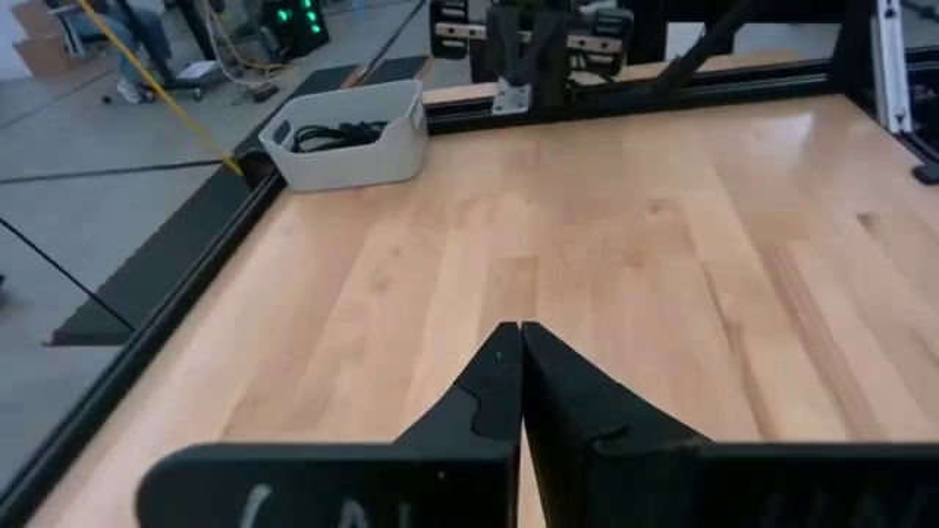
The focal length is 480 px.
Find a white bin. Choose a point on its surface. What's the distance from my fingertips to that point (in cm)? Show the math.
Where the fingertips would meet: at (517, 351), depth ≈ 11.0 cm
White bin: at (383, 162), depth ≈ 57.9 cm
Forward = object depth − fingertip depth = 57.9 − 11.0 = 46.9 cm
Right of the fingertips ≈ -11.9 cm
Down from the fingertips ≈ -14.9 cm
Straight-line distance = √(forward² + right² + down²) = √(46.9² + (-11.9)² + (-14.9)²) = 50.6 cm
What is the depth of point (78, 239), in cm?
237.1
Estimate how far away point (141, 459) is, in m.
0.346
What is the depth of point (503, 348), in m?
0.090
